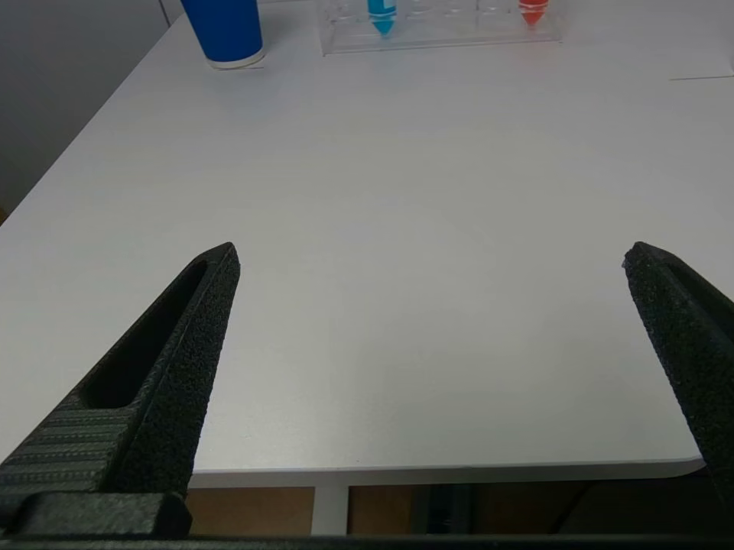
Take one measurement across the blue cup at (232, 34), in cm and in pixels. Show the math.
Actual size ≈ 6.1 cm
Edge pixels: (196, 34), (261, 34)
Size in the image = 261 - 196 = 65 px
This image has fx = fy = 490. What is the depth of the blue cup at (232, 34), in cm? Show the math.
Distance from the camera = focal length × actual size / size in the image = 490 × 6.1 / 65 = 46.0 cm
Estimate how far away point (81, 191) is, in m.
0.363
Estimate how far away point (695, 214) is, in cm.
30.0
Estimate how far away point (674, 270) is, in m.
0.105
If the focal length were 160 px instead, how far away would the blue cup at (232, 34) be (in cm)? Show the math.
Distance from the camera = focal length × actual size / size in the image = 160 × 6.1 / 65 = 15.0 cm
